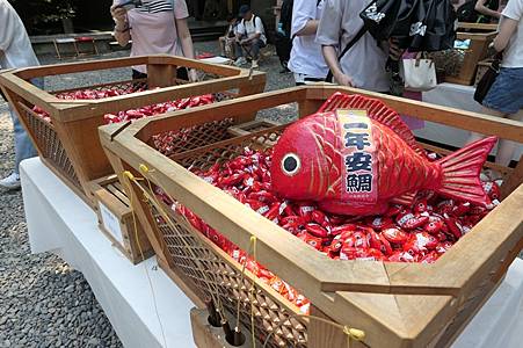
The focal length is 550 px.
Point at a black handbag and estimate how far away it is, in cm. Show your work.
Pixel: (487, 79)
Edges: (477, 101), (501, 53)
Apparent size = √((501 − 477)² + (101 − 53)²) = 54 px
Real size ≈ 23.7 cm
Depth = focal length × real size / apparent size = 550 × 23.7 / 54 = 241.4 cm
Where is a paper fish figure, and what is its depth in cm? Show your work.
Pixel: (368, 160)
Edges: (275, 151), (479, 172)
Apparent size = √((479 − 275)² + (172 − 151)²) = 205 px
Real size ≈ 43.6 cm
Depth = focal length × real size / apparent size = 550 × 43.6 / 205 = 117.0 cm
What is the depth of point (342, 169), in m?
1.14
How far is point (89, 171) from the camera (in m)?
1.43
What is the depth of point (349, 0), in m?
1.89
